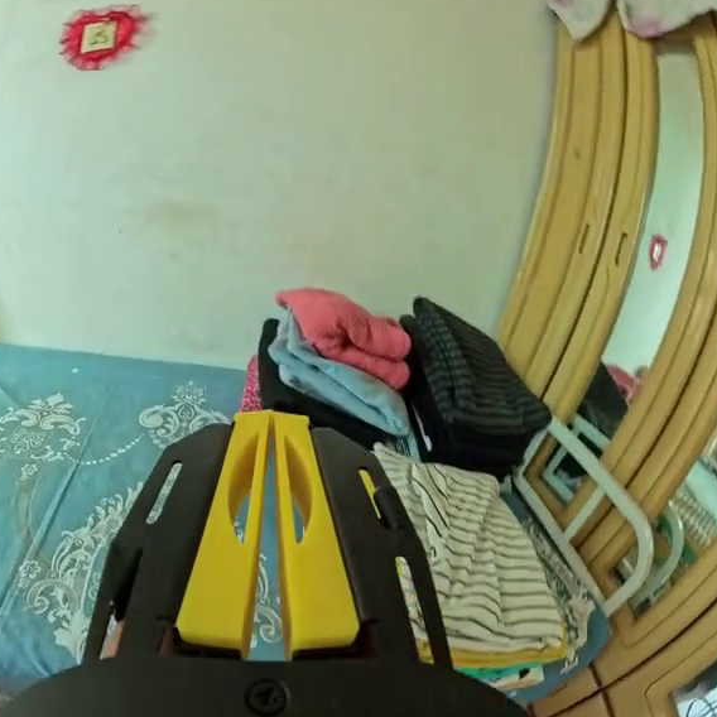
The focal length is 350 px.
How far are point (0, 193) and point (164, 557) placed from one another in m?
1.422

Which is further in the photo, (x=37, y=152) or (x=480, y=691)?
(x=37, y=152)

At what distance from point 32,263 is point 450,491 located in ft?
4.525

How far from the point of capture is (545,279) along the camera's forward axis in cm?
116.0

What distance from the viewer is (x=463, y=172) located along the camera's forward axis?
1.161 m

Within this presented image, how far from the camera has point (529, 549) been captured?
1.798 feet

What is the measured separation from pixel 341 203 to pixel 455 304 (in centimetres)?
54.8

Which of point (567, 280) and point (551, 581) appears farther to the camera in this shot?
point (567, 280)

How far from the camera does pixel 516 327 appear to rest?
128.4 centimetres

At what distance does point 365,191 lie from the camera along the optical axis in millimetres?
1103

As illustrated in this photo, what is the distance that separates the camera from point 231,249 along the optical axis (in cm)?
105.1

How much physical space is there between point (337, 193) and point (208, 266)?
18.32 inches

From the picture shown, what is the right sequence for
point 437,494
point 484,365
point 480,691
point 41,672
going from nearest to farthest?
point 480,691 < point 41,672 < point 437,494 < point 484,365

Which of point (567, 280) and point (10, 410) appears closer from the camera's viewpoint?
point (10, 410)

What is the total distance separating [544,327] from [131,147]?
1.393m

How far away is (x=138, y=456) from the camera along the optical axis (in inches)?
26.21

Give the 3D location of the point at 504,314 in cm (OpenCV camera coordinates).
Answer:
(56.9, -17.9, 136.5)

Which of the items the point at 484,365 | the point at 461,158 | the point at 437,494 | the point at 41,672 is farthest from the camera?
the point at 461,158

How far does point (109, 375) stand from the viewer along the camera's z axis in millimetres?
911

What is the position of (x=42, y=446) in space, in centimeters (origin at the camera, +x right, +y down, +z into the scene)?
(-70.8, 17.4, 56.7)

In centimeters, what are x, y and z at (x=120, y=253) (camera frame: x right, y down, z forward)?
(-72.1, -37.0, 94.0)

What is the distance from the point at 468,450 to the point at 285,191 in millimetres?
889

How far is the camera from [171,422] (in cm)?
81.9
